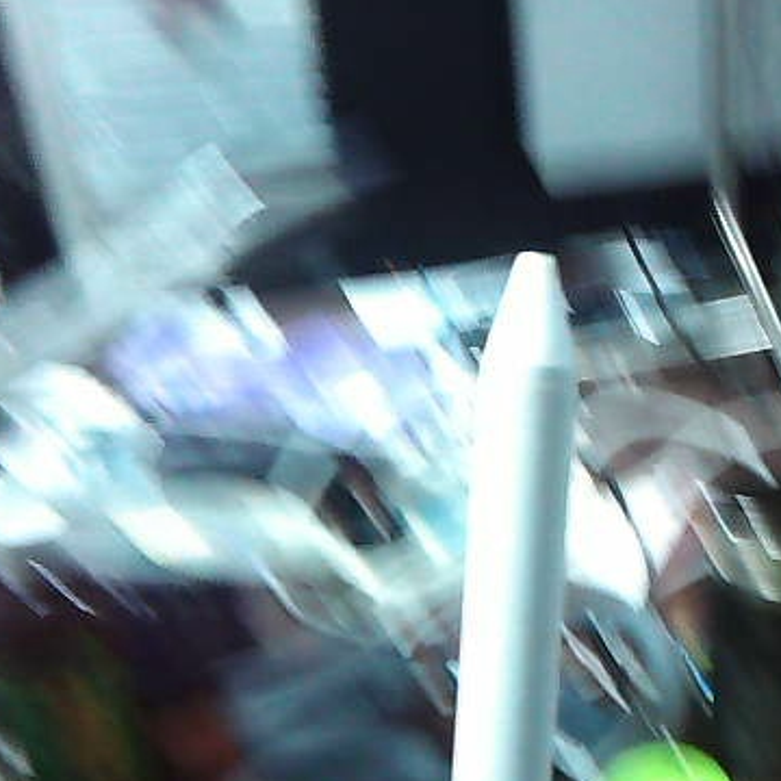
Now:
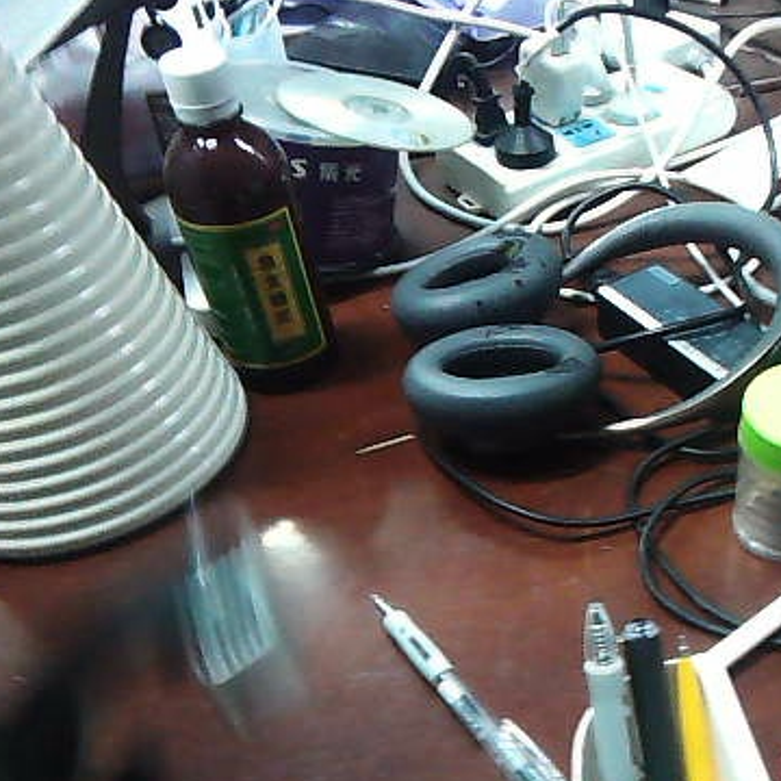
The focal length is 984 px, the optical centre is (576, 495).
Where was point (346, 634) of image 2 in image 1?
out of view
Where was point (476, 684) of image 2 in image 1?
out of view
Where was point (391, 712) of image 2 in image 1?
out of view
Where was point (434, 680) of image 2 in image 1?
out of view
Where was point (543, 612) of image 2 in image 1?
out of view
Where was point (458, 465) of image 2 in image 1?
out of view
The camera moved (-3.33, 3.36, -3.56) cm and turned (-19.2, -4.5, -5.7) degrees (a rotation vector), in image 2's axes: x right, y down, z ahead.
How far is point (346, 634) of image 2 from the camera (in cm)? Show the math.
In image 1: out of view, so can't triangulate
Depth by eye ≈ 43.5 cm
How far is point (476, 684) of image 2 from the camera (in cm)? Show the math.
In image 1: out of view, so can't triangulate
Depth by eye ≈ 41.4 cm
